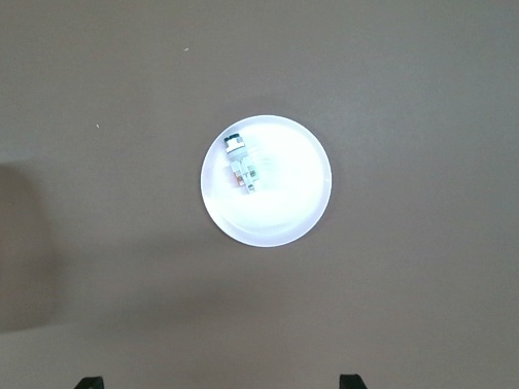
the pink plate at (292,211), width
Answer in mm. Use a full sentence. The pink plate at (292,211) is approximately 184 millimeters in width.
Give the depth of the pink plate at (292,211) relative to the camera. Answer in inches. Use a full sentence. The estimated depth of the pink plate at (292,211) from the camera is 22.9 inches.
